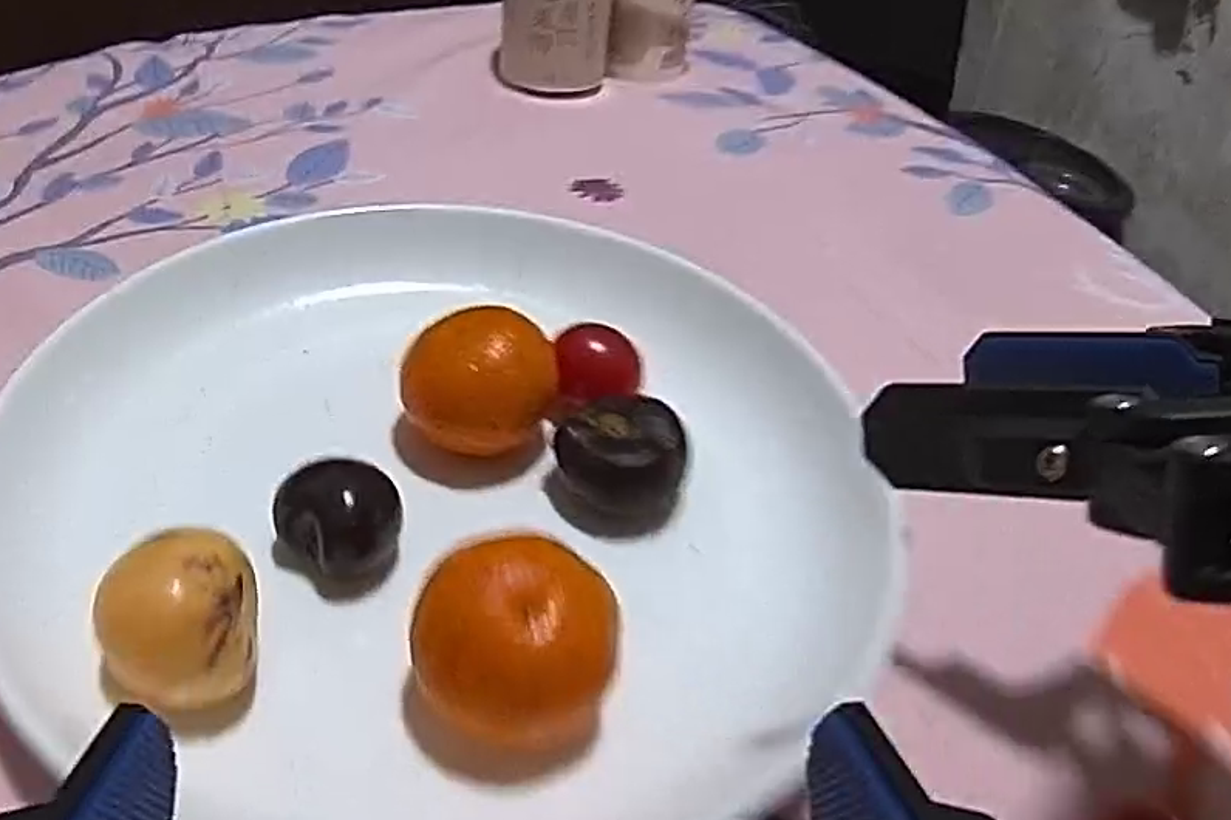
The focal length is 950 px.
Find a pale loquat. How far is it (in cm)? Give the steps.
Position in the image: (175, 618)
Edge pixels: (173, 529), (173, 709)
Apparent size = 709 − 529 = 180 px
True size ≈ 4.1 cm
Depth = focal length × true size ÷ apparent size = 950 × 4.1 ÷ 180 = 21.6 cm
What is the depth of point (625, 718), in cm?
22.5
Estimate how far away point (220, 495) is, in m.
0.273
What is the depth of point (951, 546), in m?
0.280
